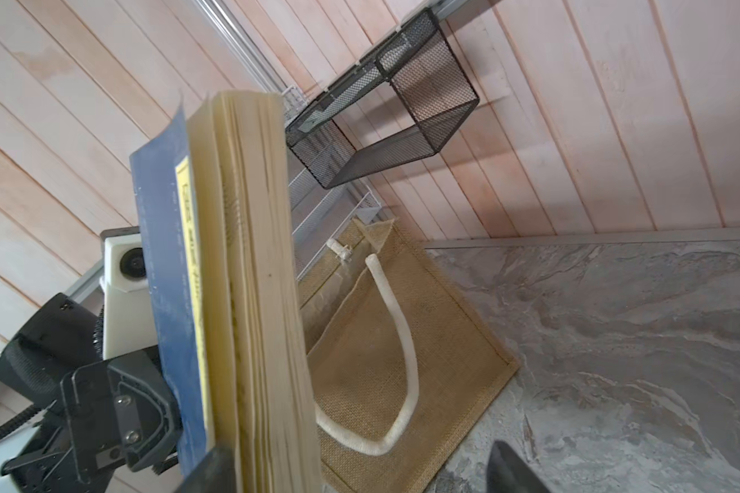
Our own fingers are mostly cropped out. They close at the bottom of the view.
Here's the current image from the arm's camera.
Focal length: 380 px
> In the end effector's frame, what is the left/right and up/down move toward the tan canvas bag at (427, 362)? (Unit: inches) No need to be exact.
right 3 inches, down 9 inches
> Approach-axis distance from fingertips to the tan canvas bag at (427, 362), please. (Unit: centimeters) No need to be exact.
29 centimeters
